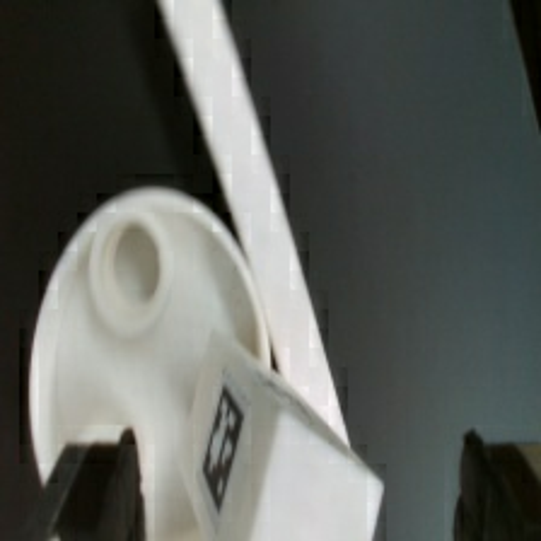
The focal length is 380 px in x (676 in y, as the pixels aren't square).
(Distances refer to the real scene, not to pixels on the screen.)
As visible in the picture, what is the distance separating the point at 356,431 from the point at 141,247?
12.8 centimetres

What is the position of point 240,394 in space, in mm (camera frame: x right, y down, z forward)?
(-12, 26, 135)

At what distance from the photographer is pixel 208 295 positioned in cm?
19.4

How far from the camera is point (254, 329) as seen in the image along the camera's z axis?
18.4 cm

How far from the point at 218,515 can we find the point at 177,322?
0.248 feet

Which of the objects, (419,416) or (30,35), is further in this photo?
(419,416)

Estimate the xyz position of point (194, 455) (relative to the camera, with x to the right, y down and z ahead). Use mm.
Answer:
(-33, 44, 157)

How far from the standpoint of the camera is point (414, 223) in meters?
0.216

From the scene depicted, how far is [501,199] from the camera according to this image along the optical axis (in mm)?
225

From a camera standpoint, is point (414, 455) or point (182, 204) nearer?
point (182, 204)

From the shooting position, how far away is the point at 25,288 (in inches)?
7.25

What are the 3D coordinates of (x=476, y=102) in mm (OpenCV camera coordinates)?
(117, -53, 221)

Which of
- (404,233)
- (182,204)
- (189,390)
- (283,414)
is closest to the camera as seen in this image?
(283,414)

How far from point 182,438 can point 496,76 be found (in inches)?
8.25

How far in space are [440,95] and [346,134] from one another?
0.057m

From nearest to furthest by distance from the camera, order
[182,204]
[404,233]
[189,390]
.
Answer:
[182,204] → [189,390] → [404,233]

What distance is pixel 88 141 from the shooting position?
187 mm

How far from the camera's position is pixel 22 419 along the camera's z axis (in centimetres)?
18.6

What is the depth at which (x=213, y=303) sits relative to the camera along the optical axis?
194mm

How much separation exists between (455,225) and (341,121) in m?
0.075

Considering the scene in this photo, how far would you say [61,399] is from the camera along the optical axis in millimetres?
181

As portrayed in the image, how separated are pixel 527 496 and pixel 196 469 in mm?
114

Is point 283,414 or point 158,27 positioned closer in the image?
point 283,414
